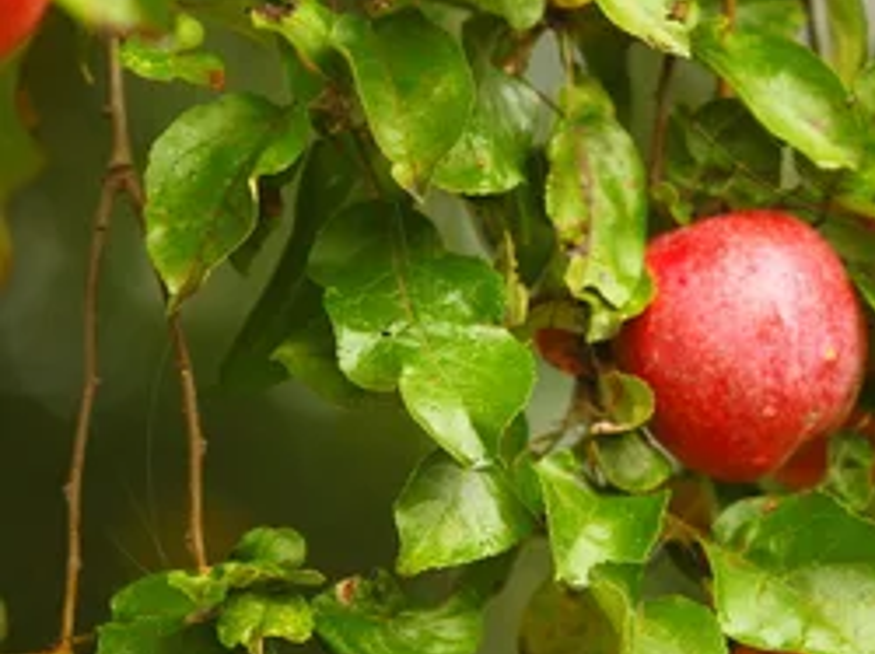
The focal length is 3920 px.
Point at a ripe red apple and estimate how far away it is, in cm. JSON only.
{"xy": [747, 340], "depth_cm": 89.6}
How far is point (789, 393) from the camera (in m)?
0.909
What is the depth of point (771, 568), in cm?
88.9
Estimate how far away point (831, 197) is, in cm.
94.5
